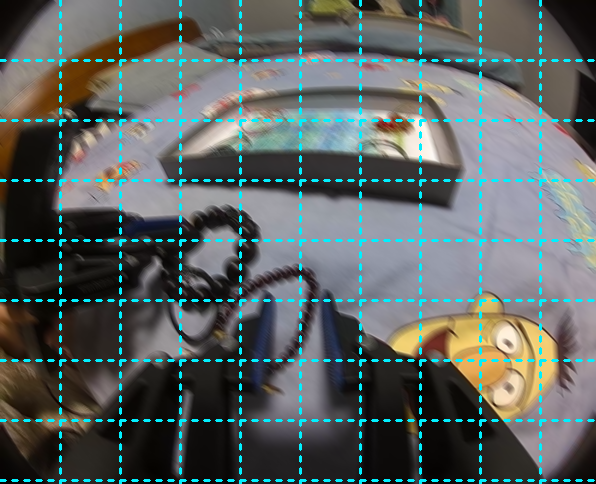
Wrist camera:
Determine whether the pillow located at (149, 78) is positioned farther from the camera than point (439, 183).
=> Yes.
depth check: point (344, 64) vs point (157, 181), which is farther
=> point (344, 64)
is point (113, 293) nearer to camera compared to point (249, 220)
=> Yes.
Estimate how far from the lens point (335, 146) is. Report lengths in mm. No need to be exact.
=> 217
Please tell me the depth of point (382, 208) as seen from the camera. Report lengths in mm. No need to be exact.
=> 146
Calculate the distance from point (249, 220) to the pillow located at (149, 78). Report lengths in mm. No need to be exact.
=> 1013
